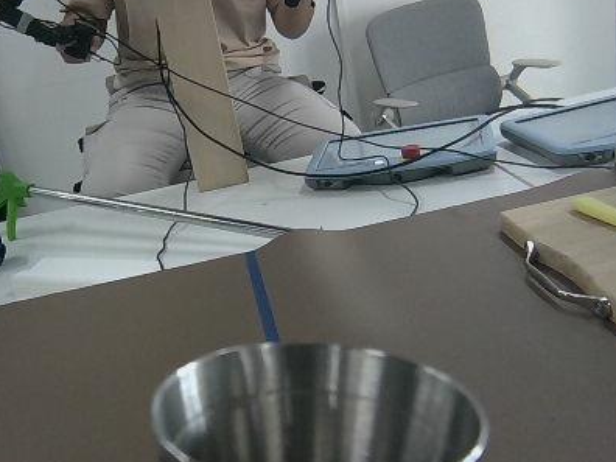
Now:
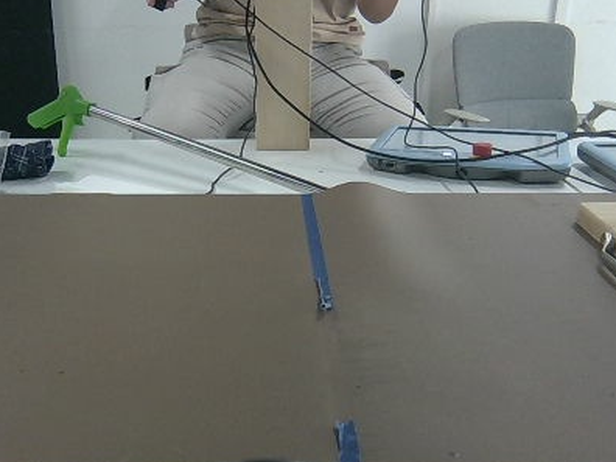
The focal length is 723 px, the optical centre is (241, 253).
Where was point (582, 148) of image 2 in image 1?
[504, 127]
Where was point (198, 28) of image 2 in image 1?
[118, 79]
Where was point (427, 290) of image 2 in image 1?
[374, 338]
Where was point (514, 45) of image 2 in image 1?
[425, 25]
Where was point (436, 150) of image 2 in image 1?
[368, 160]
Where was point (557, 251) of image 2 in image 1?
[487, 267]
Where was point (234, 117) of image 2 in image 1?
[172, 160]
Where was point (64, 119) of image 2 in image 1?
[7, 203]
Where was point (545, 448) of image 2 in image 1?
out of view
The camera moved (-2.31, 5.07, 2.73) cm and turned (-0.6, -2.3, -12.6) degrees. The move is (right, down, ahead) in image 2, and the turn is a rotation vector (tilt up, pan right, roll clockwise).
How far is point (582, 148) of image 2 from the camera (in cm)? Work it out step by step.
Same point in image 1: (504, 127)
Lens distortion: small
Corrected for the turn = (504, 127) rotated by (0.6, 2.3, 12.6) degrees = (560, 182)
Parallax in y = 182 - 148 = 34 px
Pixels from centre = 182 - 253 = -71 px
Depth = (focal length × move down - pixels from centre × move ahead) / parallax = (723 × 5.07 - (-71) × 2.73) / 34 = (3665.61 - (-193.83)) / 34 = 3859.44 / 34 = 113.5 cm
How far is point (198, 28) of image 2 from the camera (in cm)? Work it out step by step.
Same point in image 1: (118, 79)
Lens distortion: small
Corrected for the turn = (118, 79) rotated by (0.6, 2.3, 12.6) degrees = (189, 52)
Parallax in y = 52 - 28 = 24 px
Pixels from centre = 52 - 253 = -201 px
Depth = (focal length × move down - pixels from centre × move ahead) / parallax = (723 × 5.07 - (-201) × 2.73) / 24 = (3665.61 - (-548.73)) / 24 = 4214.34 / 24 = 175.6 cm
